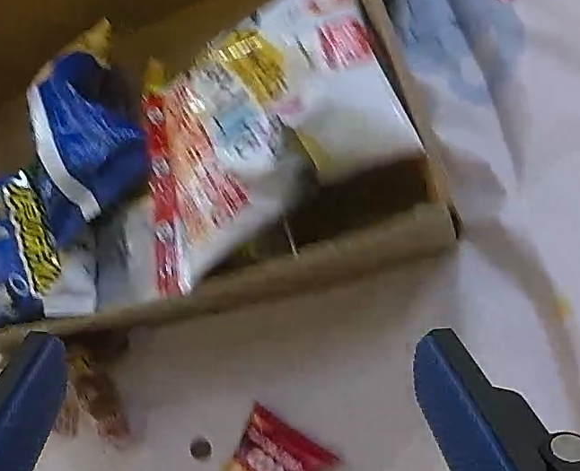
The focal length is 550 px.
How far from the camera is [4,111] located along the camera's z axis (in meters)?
0.342

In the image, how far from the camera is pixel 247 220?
0.177m

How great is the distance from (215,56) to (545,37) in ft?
0.499

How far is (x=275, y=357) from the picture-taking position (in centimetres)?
23.9

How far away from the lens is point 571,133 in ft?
0.693

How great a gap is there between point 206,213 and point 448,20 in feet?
0.558

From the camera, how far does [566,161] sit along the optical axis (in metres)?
0.209

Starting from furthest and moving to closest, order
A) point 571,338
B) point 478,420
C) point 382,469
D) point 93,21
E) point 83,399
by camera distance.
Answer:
1. point 93,21
2. point 83,399
3. point 382,469
4. point 571,338
5. point 478,420

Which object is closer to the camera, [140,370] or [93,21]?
[140,370]

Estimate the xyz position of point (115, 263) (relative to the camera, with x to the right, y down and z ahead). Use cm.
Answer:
(-8.2, 1.4, 25.1)

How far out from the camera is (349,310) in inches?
9.20

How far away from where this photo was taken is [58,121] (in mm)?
239

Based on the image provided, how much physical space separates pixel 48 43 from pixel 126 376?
0.201m

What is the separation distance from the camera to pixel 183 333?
26.1 cm

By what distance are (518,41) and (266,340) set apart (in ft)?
0.589

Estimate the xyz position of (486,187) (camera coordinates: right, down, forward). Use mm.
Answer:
(83, -19, 223)

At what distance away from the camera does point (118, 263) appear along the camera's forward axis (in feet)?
0.821

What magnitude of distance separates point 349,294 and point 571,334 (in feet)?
0.312

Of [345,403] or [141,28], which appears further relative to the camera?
[141,28]

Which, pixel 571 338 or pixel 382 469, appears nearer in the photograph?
pixel 571 338

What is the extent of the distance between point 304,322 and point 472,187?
0.092 meters

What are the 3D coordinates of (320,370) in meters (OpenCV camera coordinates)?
(0.014, 0.057, 0.229)

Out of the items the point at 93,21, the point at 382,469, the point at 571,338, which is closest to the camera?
the point at 571,338
